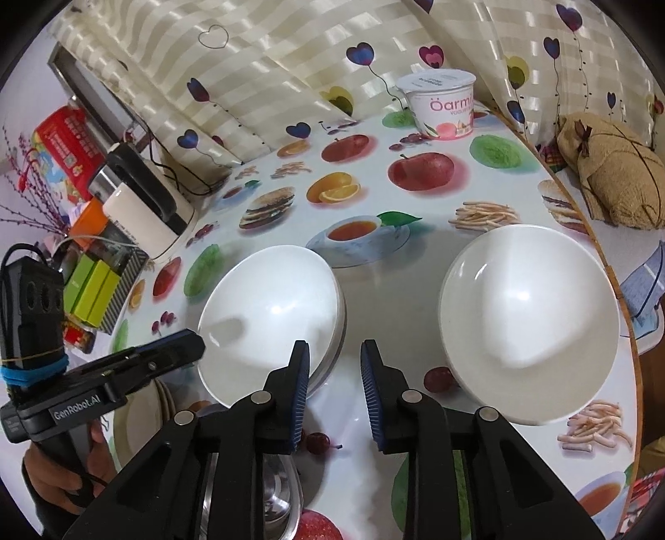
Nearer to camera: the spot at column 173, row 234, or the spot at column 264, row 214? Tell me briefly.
The spot at column 264, row 214 is the nearer one.
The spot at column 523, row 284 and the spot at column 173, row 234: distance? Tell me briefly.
approx 20.4 inches
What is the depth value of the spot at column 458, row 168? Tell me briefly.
Roughly 9.9 inches from the viewpoint.
